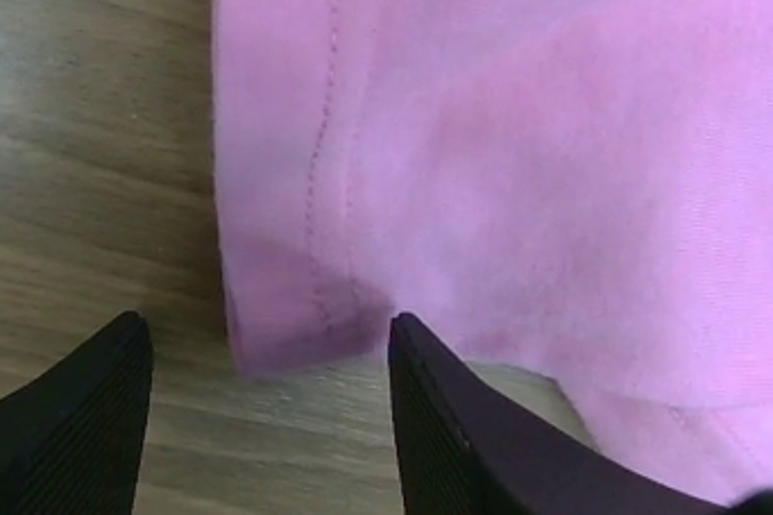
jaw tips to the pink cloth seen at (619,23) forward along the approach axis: 0.024 m
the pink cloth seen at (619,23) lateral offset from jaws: 0.053 m right
